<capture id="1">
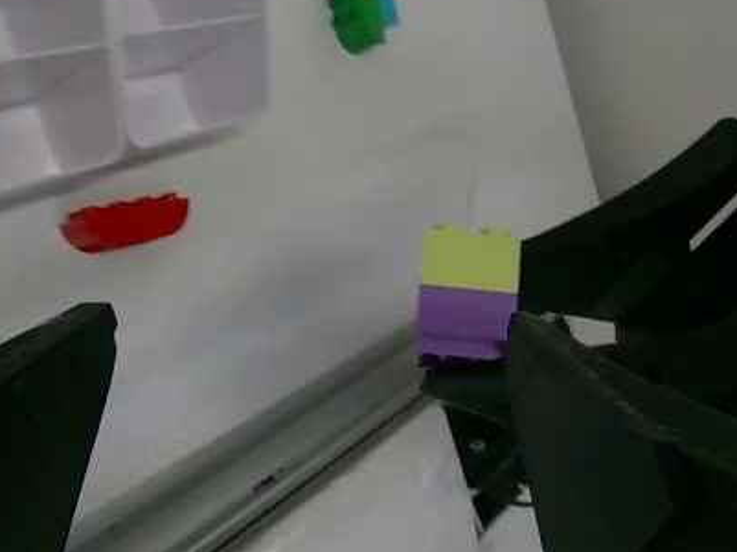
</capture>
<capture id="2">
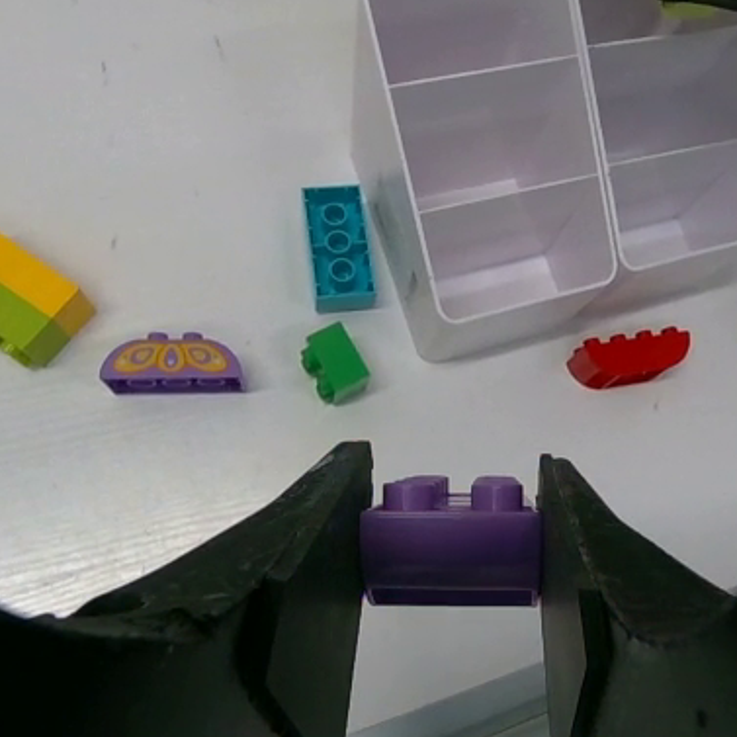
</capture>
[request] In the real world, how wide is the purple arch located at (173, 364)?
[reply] 2.7 cm
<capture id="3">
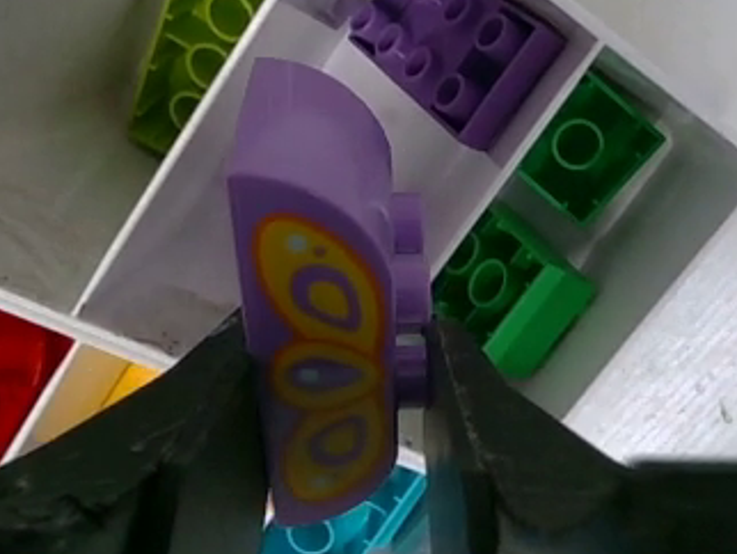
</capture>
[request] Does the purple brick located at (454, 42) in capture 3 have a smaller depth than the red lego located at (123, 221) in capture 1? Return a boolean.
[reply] true
